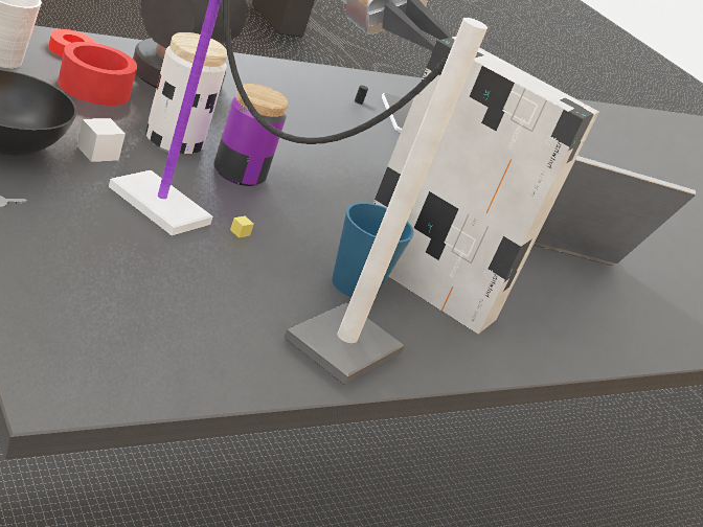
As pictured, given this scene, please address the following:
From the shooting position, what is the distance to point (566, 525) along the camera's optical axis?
7.008 feet

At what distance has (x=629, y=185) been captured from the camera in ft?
4.372

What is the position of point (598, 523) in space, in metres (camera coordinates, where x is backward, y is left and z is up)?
(-2.178, -0.545, -0.573)

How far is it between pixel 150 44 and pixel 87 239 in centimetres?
53.5

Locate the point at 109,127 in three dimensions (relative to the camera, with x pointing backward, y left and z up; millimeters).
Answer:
(-1259, 304, 171)

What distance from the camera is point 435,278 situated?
121.8 cm

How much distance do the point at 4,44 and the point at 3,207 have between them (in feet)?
1.204

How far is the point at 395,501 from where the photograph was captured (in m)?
2.026

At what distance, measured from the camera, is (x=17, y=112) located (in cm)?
126.1

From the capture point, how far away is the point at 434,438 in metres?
2.240

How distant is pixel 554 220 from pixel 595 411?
4.153 feet

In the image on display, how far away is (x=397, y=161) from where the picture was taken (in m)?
1.200

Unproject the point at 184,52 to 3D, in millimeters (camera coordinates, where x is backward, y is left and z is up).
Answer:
(-1269, 211, 267)

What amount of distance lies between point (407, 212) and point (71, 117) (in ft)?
1.552

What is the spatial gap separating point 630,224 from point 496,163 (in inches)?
14.46

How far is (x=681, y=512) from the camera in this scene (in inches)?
90.87

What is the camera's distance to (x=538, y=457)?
7.569ft
